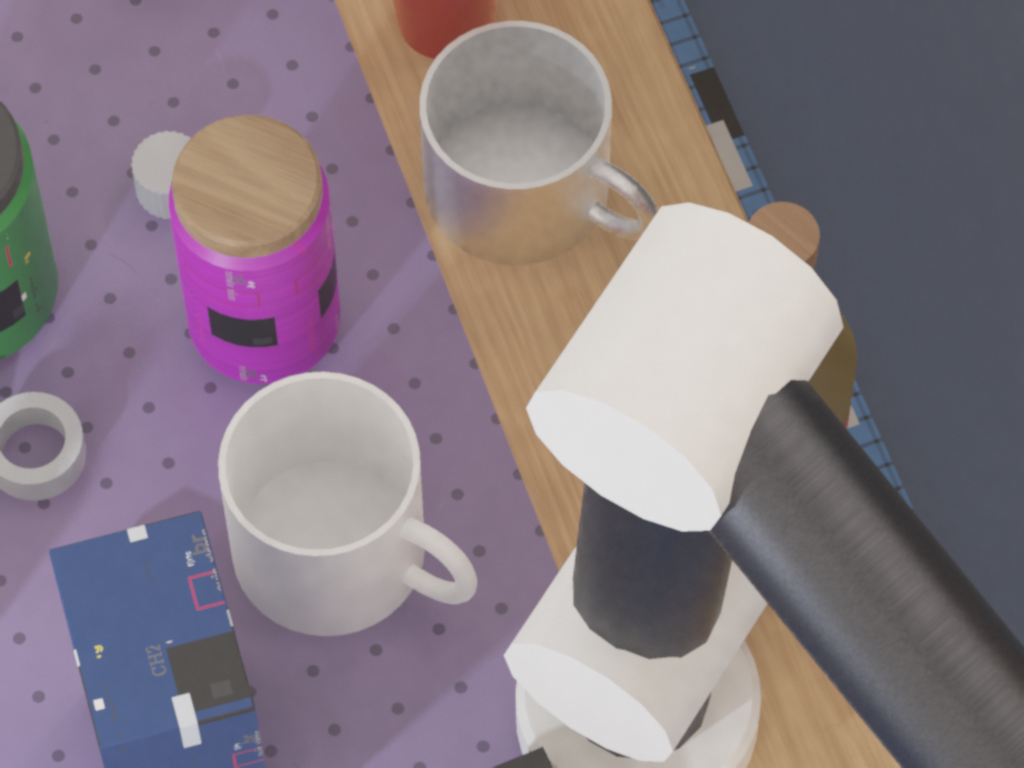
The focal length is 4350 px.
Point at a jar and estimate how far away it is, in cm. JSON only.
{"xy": [255, 249], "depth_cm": 196.2}
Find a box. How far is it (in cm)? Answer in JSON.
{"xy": [158, 648], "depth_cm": 184.8}
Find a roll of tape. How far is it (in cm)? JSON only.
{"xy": [56, 470], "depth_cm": 204.9}
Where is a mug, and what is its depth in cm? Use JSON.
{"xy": [330, 495], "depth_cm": 205.9}
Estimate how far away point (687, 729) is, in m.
1.958
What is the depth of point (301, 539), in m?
2.050
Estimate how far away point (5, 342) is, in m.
2.077
